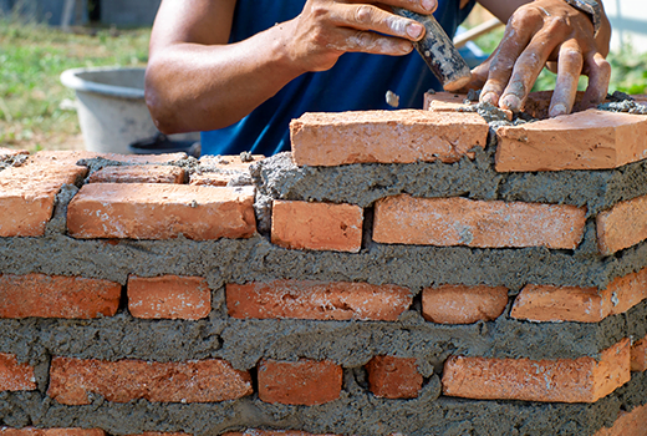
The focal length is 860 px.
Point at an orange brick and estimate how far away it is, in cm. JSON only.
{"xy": [475, 222], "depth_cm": 79.4}
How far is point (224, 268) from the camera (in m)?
0.81
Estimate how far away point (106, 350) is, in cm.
83.0
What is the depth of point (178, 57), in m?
1.00
